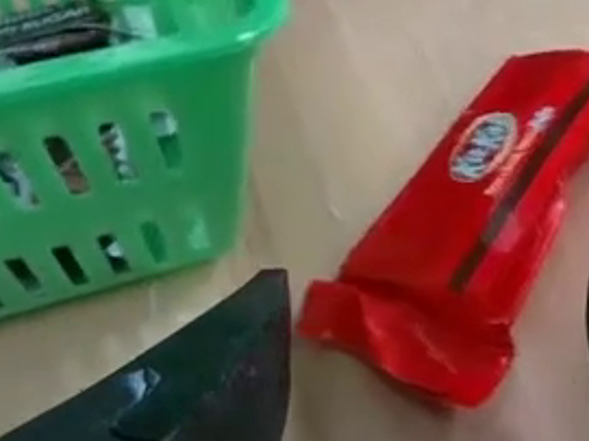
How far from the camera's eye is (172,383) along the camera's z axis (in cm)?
7.2

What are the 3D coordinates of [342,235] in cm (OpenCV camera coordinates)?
(1.0, 0.3, 13.9)

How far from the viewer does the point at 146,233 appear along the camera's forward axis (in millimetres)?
123

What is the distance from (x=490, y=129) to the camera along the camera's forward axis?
0.438 feet

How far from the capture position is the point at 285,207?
0.476 feet

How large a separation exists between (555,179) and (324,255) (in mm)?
45

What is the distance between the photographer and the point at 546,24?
177 millimetres

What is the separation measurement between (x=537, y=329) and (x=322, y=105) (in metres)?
0.072

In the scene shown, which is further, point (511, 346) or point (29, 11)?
point (29, 11)

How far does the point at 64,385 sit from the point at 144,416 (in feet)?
0.211

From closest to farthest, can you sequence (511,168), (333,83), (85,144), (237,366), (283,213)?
(237,366) → (85,144) → (511,168) → (283,213) → (333,83)

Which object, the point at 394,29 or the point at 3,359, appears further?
the point at 394,29

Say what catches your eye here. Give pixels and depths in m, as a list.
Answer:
- red bar (487, 209): 0.119 m

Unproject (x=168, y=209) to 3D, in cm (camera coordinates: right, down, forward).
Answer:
(-2.0, -0.2, 11.8)

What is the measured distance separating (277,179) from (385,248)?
0.118 feet

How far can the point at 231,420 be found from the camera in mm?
75

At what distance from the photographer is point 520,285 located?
113 mm

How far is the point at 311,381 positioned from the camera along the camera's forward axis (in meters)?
0.120
